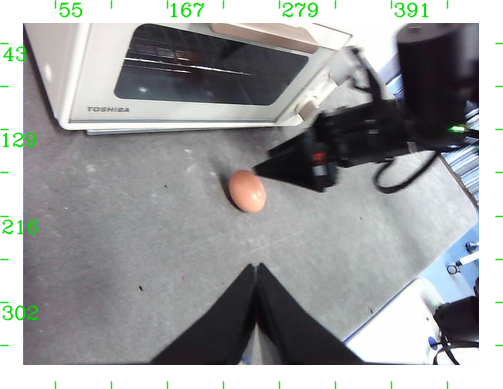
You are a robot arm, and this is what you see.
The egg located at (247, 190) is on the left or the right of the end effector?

left

